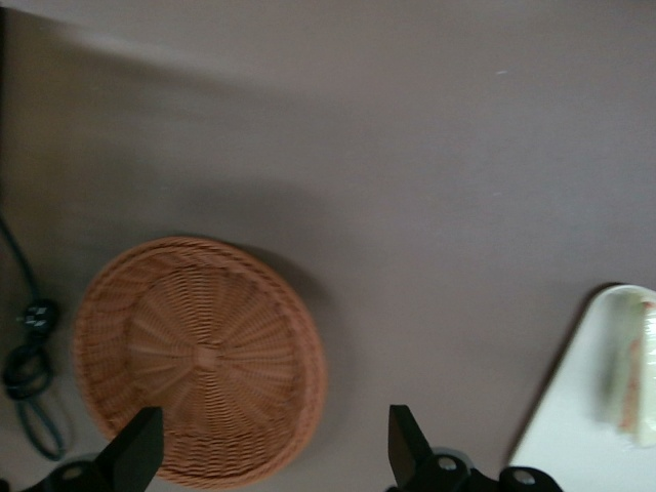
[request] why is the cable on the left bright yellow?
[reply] it isn't, it's dark
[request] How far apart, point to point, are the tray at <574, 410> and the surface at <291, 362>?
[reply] roughly 31.7 cm
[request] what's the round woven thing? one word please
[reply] basket
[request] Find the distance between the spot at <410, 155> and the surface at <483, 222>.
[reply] That's roughly 10.6 cm.
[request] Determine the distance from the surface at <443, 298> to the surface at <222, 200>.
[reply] 27.2 cm
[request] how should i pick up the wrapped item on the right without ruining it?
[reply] grip it gently by its sides so you don't squash it or tear the wrapping.
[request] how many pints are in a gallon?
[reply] 8 pints
